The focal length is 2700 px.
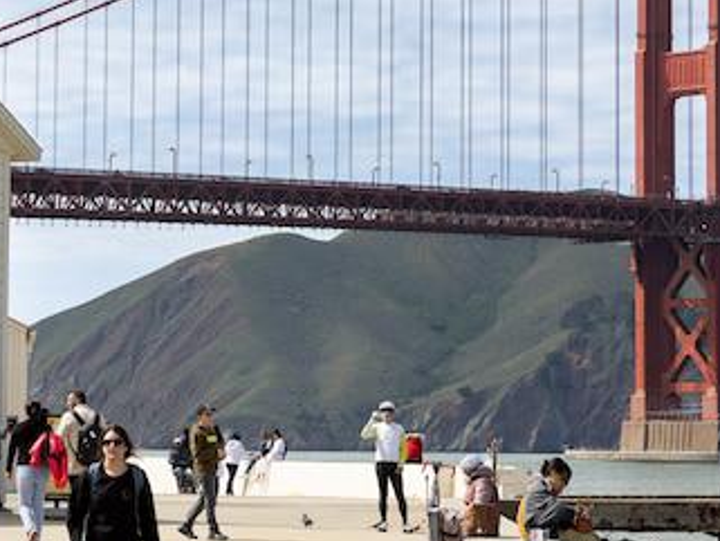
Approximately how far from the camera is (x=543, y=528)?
19238 millimetres

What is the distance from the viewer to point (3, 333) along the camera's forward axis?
3444 centimetres

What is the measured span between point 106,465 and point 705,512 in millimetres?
23289

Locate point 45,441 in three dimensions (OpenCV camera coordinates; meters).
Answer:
(-3.01, 1.64, 25.90)

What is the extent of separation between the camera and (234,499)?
135 feet

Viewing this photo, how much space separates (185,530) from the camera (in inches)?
1081

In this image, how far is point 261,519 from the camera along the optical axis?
108 feet

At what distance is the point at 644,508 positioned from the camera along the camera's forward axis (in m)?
35.8

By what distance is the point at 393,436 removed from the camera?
30984 millimetres

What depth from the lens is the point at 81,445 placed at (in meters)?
23.7

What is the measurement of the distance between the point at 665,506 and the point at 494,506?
478 inches

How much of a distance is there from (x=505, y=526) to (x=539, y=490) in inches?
291

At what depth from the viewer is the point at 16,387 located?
148 ft

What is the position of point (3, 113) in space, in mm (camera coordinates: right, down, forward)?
(-4502, -1980, 33933)

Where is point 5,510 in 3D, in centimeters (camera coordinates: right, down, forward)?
(-434, 294, 3309)
